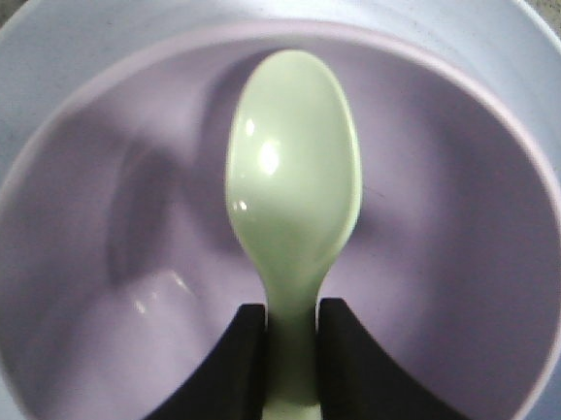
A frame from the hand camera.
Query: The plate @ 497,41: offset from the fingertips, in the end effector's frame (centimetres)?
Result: 7.1 right, 6.6 up, 7.0 forward
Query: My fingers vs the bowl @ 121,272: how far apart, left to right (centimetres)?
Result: 5.5 left
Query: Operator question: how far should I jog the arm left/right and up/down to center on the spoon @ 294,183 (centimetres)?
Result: 0.1 right, 3.5 up
